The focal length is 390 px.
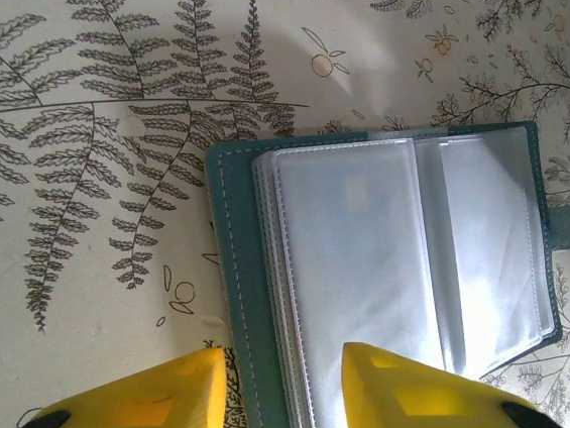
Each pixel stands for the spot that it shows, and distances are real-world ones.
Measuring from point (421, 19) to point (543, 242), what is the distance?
0.11m

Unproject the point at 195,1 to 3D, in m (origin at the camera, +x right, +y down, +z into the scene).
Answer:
(-0.026, -0.062, 0.115)

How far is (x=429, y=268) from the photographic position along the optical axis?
14.1cm

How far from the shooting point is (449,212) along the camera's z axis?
148mm

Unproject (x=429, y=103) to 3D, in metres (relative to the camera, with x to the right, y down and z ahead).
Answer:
(0.058, -0.044, 0.160)

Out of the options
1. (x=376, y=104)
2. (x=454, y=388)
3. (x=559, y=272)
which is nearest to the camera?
(x=454, y=388)

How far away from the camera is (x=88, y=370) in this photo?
0.10m

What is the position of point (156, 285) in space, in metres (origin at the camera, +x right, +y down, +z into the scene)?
(-0.035, 0.019, 0.105)

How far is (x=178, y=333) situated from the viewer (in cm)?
10.7

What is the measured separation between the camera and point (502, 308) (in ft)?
0.53

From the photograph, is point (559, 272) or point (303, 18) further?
point (559, 272)

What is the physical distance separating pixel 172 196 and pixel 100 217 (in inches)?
0.76

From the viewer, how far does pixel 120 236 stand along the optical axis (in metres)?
0.10

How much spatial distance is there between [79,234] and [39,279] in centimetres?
1.4

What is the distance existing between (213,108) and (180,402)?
0.08 meters

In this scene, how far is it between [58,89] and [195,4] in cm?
4.7

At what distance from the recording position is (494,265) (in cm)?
16.0

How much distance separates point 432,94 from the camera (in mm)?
161

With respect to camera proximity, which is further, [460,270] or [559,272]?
[559,272]

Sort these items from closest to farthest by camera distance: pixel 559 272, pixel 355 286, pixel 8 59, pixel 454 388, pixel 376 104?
pixel 454 388 → pixel 8 59 → pixel 355 286 → pixel 376 104 → pixel 559 272

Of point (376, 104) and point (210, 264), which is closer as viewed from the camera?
point (210, 264)

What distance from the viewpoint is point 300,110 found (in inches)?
5.12
